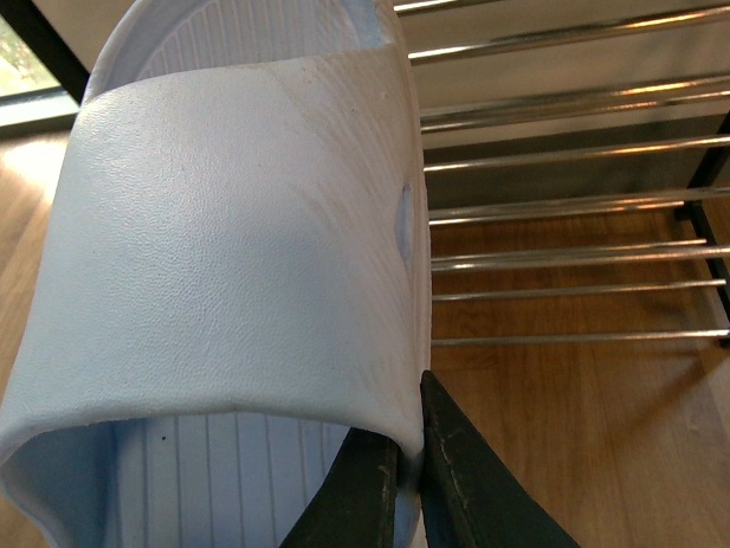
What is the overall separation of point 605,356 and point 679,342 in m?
0.080

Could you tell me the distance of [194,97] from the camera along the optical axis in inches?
3.48

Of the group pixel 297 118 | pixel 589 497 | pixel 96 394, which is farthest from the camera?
pixel 589 497

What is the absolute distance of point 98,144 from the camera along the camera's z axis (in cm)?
8.8

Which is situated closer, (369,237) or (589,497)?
(369,237)

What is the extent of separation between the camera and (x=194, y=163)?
82 mm

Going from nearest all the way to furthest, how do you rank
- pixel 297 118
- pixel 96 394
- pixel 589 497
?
pixel 96 394 < pixel 297 118 < pixel 589 497

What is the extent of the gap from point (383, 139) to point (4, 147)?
3.921ft

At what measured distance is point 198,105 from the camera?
3.44 inches

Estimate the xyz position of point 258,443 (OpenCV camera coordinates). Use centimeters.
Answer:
(-2.8, 4.4, 12.1)

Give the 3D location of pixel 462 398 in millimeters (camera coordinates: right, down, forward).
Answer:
(107, 137, 517)

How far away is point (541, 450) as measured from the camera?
1.555 ft

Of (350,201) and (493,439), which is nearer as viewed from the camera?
(350,201)

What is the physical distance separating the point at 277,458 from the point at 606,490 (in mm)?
443

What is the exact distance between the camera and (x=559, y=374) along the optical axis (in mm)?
511

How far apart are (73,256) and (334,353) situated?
0.048 m

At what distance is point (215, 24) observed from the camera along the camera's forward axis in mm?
122

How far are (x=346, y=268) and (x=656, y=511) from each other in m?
0.497

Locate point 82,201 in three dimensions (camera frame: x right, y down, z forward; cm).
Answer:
(-5.1, -1.3, 8.5)

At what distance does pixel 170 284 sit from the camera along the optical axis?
7.2 centimetres

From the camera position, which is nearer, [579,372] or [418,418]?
[418,418]

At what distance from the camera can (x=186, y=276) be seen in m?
0.073

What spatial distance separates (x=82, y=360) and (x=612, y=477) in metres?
0.508
